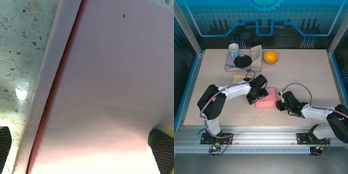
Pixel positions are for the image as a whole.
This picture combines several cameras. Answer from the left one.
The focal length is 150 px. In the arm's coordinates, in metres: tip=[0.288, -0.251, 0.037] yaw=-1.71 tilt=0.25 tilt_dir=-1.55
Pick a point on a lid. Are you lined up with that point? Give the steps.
Lid: pixel (122, 75)
Going straight down, the gripper lands at: (75, 119)
Offset right in the picture: about 0.033 m
Offset up in the picture: about 0.030 m
Picture right, in the arm's axes = (cos(yaw), sin(yaw)) = (cos(-1.71), sin(-1.71)) = (-0.139, -0.990)
Picture up, in the arm's axes = (-sin(yaw), cos(yaw)) = (0.990, -0.139)
Move = offset right * picture right + offset up * picture up = 0.033 * (-0.139, -0.990) + 0.030 * (0.990, -0.139) = (0.025, -0.037) m
Goal = tip + move = (0.288, -0.251) + (0.025, -0.037) = (0.313, -0.288) m
Distance to move = sqrt(0.025^2 + (-0.037)^2) = 0.045 m
Lined up (within 0.02 m)? 0.045 >= 0.02, so no
